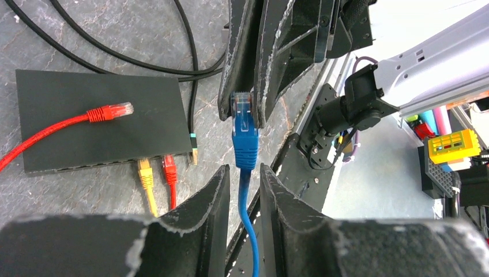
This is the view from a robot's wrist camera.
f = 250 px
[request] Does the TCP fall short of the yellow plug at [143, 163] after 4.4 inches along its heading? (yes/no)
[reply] no
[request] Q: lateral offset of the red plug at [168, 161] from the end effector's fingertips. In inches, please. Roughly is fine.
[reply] 4 to the left
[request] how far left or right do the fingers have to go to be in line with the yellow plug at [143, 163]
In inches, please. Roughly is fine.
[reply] 5 to the left
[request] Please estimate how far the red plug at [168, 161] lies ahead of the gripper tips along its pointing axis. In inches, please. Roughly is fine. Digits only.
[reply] 3
